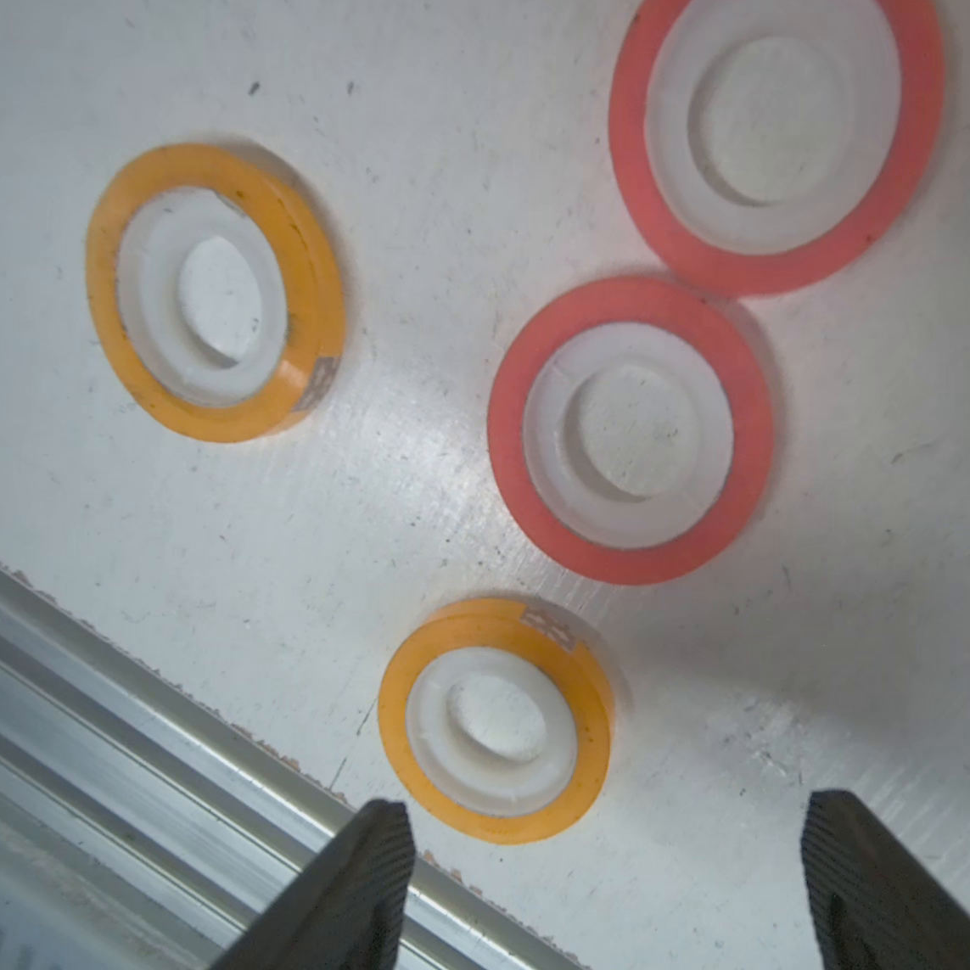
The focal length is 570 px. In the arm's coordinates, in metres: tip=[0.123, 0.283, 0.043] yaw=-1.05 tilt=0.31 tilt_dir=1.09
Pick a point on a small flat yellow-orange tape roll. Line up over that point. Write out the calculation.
Small flat yellow-orange tape roll: pixel (494, 721)
Going straight down, the gripper lands at: (608, 713)
Gap right in the picture ~ -0.026 m
Gap up in the picture ~ -0.008 m
Picture right, in the arm's axes = (cos(yaw), sin(yaw)) = (cos(-1.05), sin(-1.05)) = (0.498, -0.867)
Picture up, in the arm's axes = (-sin(yaw), cos(yaw)) = (0.867, 0.498)
Move = gap right * picture right + gap up * picture up = -0.026 * (0.498, -0.867) + (-0.008) * (0.867, 0.498) = (-0.020, 0.019) m
New position = tip + move = (0.123, 0.283) + (-0.020, 0.019) = (0.103, 0.302) m
Length of the move = sqrt((-0.020)**2 + 0.019**2) = 0.028 m
Already lined up (within 0.02 m)? 0.028 >= 0.02, so no
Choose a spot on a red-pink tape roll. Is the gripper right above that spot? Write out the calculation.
Red-pink tape roll: pixel (630, 429)
Going straight down, the gripper lands at: (608, 713)
Gap right in the picture ~ 0.003 m
Gap up in the picture ~ 0.057 m
Picture right, in the arm's axes = (cos(yaw), sin(yaw)) = (cos(-1.05), sin(-1.05)) = (0.498, -0.867)
Picture up, in the arm's axes = (-sin(yaw), cos(yaw)) = (0.867, 0.498)
Move = gap right * picture right + gap up * picture up = 0.003 * (0.498, -0.867) + 0.057 * (0.867, 0.498) = (0.051, 0.026) m
New position = tip + move = (0.123, 0.283) + (0.051, 0.026) = (0.174, 0.309) m
Length of the move = sqrt(0.051**2 + 0.026**2) = 0.057 m
Lined up (within 0.02 m)? 0.057 >= 0.02, so no
